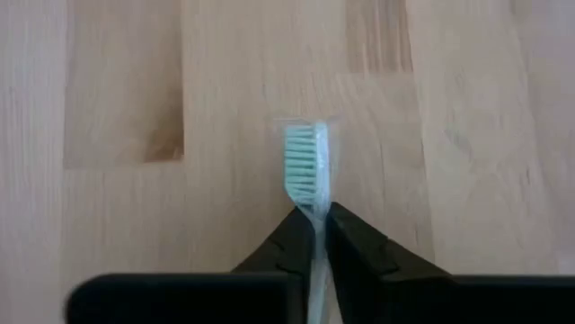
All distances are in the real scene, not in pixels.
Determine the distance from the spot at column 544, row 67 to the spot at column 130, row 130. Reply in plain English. The vector from the spot at column 544, row 67 to the spot at column 130, row 130 has a length of 0.162 m.
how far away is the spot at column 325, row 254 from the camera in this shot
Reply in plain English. In camera coordinates, the spot at column 325, row 254 has a depth of 0.098 m.
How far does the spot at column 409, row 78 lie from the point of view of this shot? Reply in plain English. The image puts the spot at column 409, row 78 at a depth of 0.112 m.
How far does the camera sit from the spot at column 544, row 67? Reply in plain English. The estimated depth of the spot at column 544, row 67 from the camera is 0.115 m.
